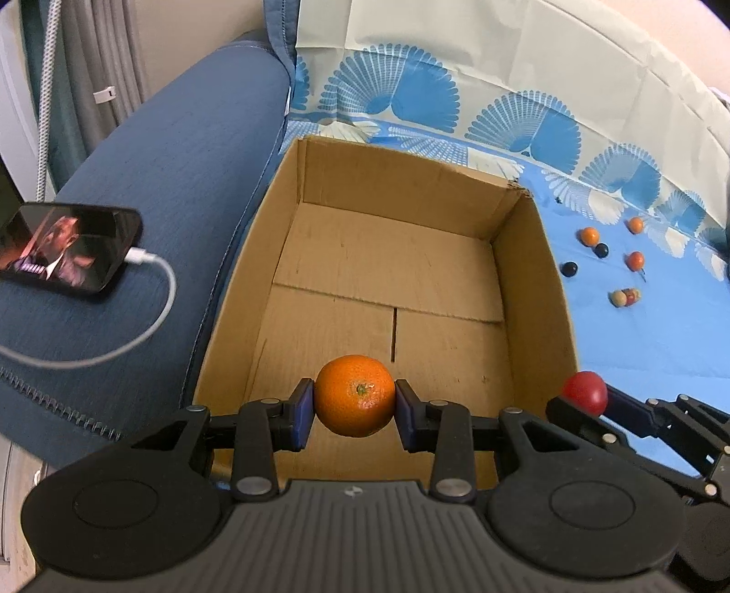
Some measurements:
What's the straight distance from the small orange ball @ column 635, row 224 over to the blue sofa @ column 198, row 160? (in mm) 812 millimetres
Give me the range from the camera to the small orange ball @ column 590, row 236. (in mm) 487 millimetres
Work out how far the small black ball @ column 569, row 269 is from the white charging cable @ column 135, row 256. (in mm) 545 millimetres
